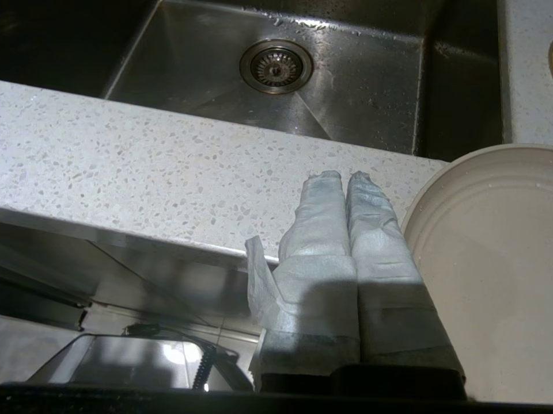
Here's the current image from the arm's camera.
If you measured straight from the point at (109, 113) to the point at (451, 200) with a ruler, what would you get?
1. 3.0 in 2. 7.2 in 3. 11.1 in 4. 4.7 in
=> 3
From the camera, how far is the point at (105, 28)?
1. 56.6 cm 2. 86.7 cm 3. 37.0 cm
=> 1
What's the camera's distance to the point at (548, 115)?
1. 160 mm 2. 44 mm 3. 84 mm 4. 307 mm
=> 4
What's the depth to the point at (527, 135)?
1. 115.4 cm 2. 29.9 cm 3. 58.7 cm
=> 2
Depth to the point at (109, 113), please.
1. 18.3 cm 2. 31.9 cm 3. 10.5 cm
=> 2
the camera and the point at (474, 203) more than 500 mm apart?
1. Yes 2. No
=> 2
